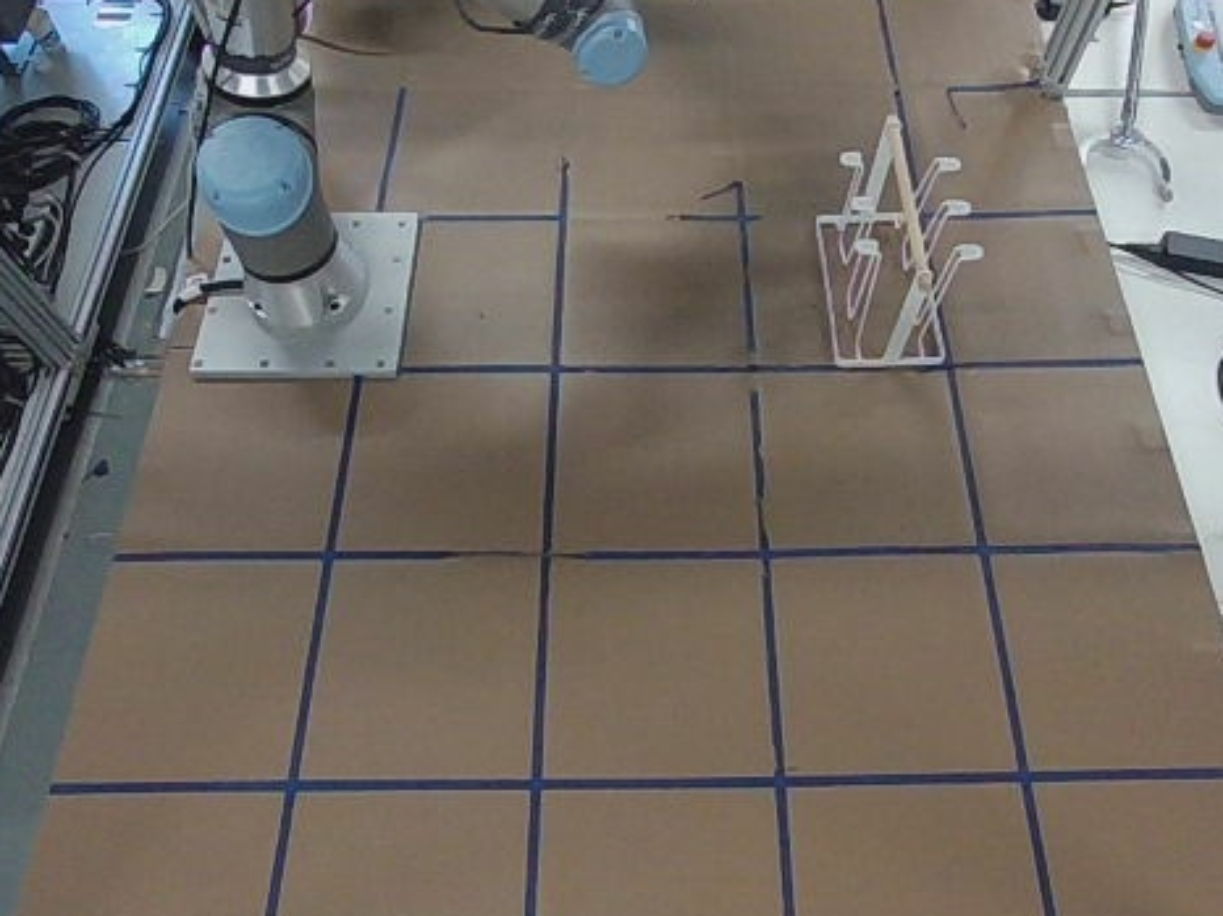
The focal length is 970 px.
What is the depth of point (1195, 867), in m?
0.900
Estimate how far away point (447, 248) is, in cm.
127.2
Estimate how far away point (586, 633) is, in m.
1.018
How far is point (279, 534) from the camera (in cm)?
107.8
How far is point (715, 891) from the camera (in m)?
0.896
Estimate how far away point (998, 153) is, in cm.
134.7
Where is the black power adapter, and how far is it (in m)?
(1208, 255), 1.338 m
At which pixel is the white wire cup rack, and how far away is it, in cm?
(880, 316), 120.2 cm
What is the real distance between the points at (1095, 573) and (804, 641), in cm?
32.6
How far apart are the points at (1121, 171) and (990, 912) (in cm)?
105.2
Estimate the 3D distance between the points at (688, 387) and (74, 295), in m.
1.555
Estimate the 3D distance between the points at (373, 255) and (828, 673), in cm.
75.4
